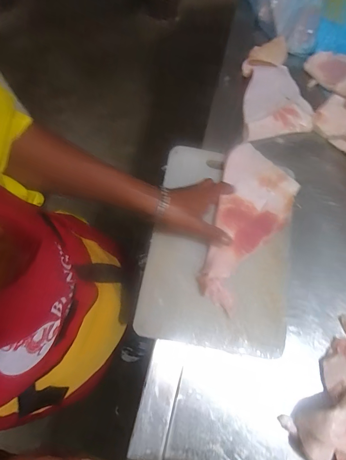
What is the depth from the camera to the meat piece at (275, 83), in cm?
65.1
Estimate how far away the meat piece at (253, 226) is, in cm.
51.8
